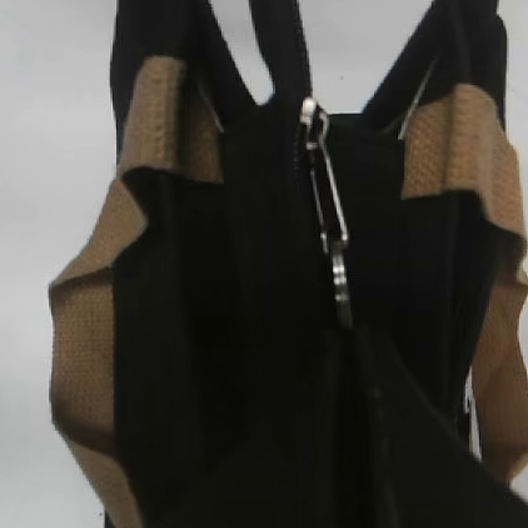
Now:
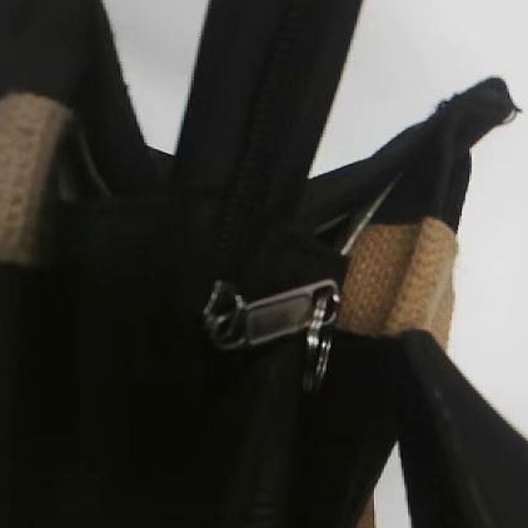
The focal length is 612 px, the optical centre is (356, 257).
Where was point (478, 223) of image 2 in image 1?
out of view
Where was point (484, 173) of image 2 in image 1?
[527, 37]
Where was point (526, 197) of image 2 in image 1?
out of view
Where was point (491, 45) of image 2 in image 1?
out of view
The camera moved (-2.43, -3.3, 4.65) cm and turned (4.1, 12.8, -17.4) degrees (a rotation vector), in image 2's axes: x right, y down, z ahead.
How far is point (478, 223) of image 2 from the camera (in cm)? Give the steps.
In image 1: out of view, so can't triangulate
Depth by eye ≈ 34.2 cm
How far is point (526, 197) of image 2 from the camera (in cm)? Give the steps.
In image 1: out of view, so can't triangulate
Depth by eye ≈ 36.2 cm
